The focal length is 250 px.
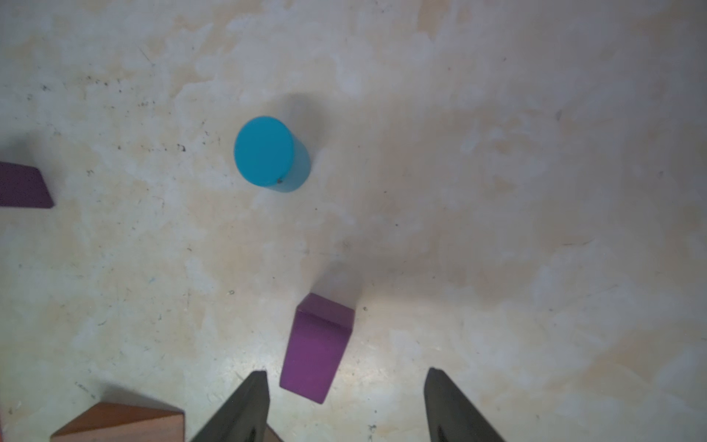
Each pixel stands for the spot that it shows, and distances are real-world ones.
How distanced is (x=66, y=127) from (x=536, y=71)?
269mm

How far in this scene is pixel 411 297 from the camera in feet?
0.462

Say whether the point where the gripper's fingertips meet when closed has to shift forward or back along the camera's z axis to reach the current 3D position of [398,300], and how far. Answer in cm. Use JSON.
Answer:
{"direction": "forward", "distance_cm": 4.6}

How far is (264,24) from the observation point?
136 millimetres

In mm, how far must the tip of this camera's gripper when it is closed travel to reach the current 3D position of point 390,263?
62

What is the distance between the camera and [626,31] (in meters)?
0.123

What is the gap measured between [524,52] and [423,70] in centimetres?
5.1

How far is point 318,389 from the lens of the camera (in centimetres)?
13.9

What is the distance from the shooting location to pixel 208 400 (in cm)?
15.6

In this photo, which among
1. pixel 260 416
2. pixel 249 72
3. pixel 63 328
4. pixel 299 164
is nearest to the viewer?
pixel 260 416

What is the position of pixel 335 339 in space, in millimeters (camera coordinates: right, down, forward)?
(-7, 49, 125)

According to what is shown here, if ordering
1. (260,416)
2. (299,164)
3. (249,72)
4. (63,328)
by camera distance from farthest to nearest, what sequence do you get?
(63,328) → (249,72) → (299,164) → (260,416)

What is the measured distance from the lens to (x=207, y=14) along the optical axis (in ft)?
0.454

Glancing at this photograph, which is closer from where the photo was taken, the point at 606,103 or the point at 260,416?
the point at 260,416

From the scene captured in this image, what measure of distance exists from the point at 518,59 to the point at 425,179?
72 mm

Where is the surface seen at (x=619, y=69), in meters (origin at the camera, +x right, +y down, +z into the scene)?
(0.135, -0.077, 0.124)

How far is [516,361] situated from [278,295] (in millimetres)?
140

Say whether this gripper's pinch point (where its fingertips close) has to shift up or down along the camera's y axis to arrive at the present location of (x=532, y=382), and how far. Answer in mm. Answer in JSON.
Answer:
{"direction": "down", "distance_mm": 27}

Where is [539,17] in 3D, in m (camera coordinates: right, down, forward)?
(0.096, -0.102, 0.125)

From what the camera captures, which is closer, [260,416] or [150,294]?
[260,416]

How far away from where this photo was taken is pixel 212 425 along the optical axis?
0.067m

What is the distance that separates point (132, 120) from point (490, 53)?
0.667ft

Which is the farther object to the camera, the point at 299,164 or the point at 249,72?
the point at 249,72

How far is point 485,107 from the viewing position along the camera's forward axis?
0.130 metres

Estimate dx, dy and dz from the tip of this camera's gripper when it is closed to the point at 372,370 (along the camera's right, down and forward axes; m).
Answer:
(0.014, 0.024, 0.051)

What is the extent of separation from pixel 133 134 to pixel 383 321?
18.0 cm

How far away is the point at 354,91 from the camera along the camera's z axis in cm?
13.5
